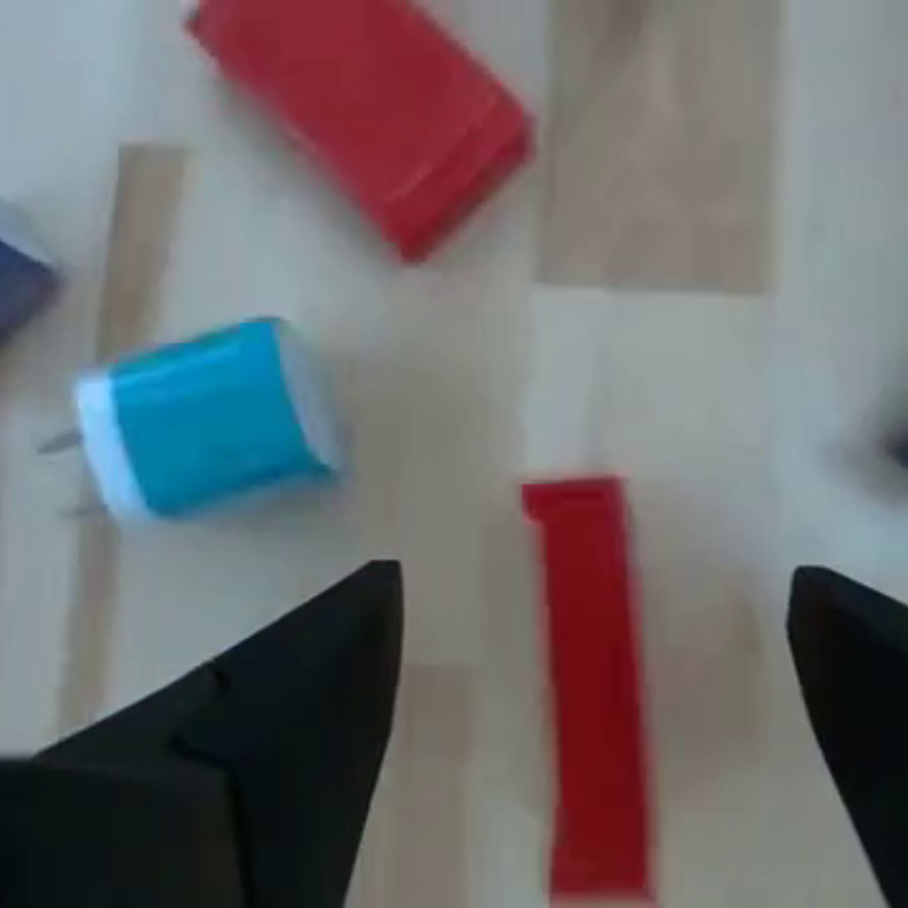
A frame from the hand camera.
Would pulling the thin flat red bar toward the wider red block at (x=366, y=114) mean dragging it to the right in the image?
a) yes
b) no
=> b
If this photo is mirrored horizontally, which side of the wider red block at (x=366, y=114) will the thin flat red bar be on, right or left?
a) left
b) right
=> a
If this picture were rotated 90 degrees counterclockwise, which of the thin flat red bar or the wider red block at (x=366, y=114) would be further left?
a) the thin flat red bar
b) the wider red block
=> b
